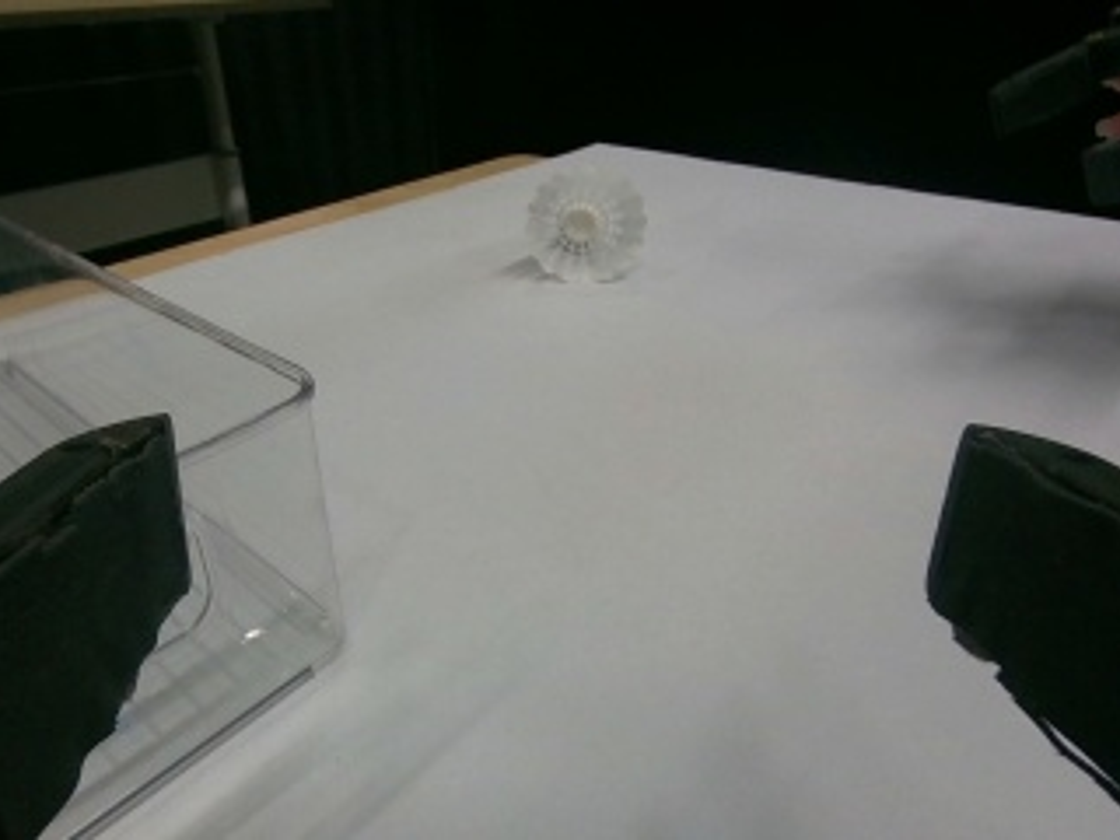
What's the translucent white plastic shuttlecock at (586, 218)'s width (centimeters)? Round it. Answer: 6 cm
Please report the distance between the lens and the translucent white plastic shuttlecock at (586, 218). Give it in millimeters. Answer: 418 mm
